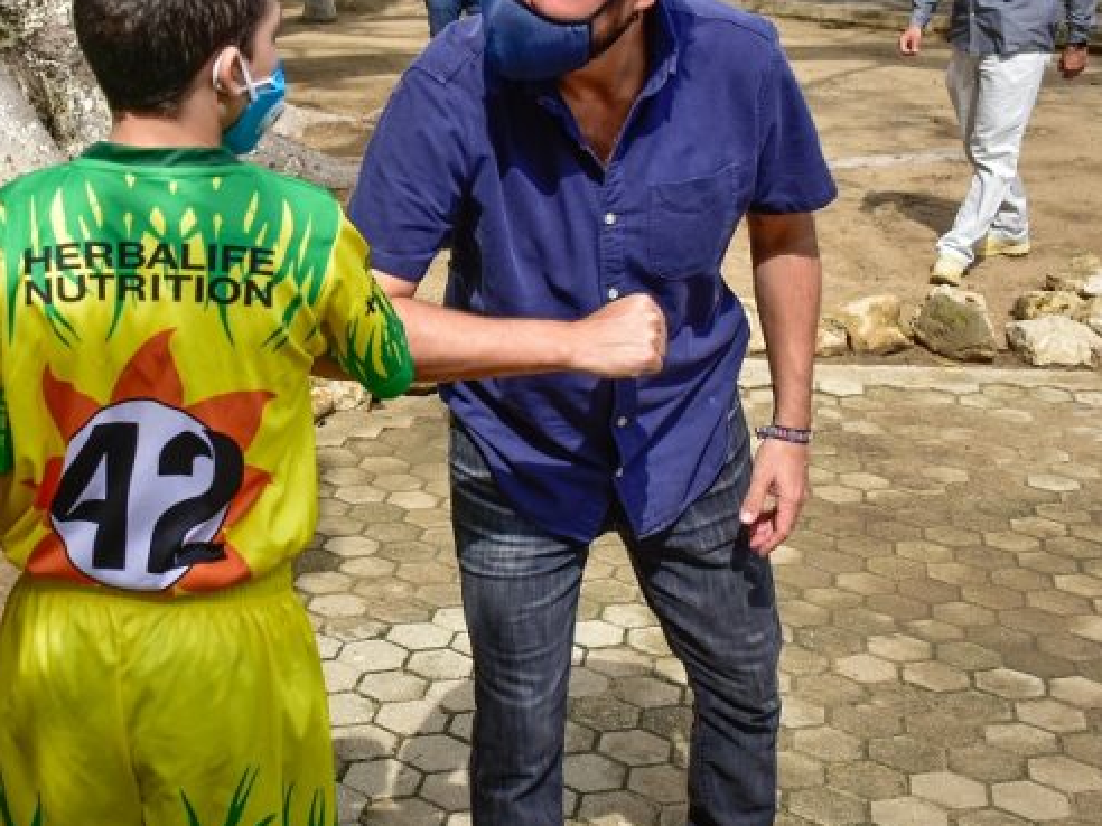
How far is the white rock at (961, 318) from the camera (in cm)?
657.4
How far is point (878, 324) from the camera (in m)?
6.648
